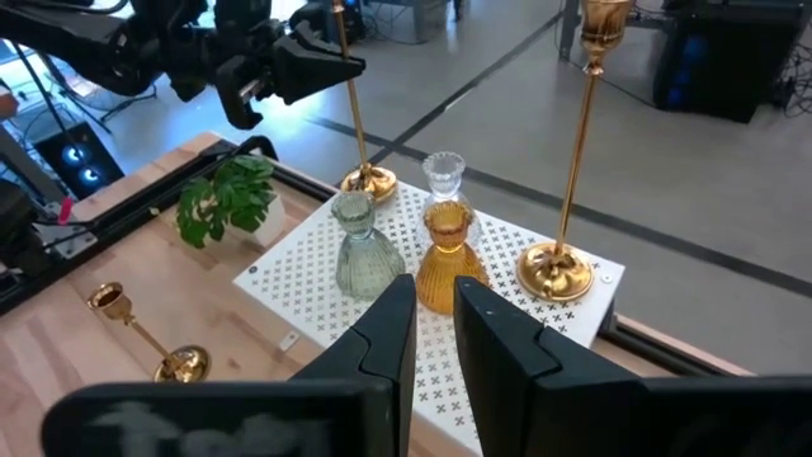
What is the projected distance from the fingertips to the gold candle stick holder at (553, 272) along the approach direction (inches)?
About 9.3 in

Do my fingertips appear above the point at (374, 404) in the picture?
Yes

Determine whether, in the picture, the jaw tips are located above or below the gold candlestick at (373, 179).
Below

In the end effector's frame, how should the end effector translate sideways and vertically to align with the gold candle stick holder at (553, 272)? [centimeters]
Right by 12.3 cm, then down by 11.3 cm

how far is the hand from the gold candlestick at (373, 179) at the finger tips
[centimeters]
About 38.9 cm

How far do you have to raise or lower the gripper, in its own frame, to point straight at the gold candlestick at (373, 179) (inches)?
Down by 2.6 in

